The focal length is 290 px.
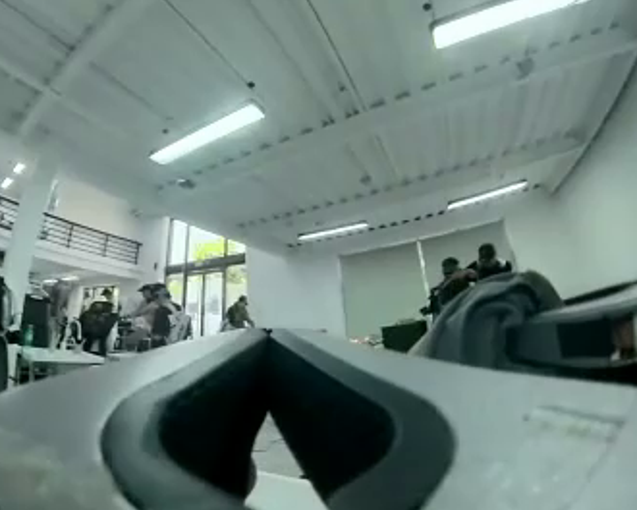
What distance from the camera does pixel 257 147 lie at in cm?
279.4

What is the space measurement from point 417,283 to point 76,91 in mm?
5639

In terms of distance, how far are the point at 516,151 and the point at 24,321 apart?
18.834ft

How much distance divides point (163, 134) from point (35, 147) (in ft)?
4.390

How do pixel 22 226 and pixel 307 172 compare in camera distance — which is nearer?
pixel 22 226

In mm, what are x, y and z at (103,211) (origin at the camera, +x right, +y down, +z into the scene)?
(-4432, -706, 4983)

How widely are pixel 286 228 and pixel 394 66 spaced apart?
10.936 feet

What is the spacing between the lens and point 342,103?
228.4 centimetres

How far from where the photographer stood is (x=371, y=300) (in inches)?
225.36

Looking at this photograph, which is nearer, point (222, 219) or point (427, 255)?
point (222, 219)

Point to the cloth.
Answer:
[487,319]

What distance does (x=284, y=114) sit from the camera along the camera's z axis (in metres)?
2.333

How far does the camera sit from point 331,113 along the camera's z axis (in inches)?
93.61

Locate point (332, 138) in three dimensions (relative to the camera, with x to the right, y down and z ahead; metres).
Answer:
(0.158, -1.049, 2.524)

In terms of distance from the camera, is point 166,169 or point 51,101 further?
point 166,169

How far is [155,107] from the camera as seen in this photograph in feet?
6.393

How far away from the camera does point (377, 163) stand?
337.7cm

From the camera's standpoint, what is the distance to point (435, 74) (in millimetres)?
2058
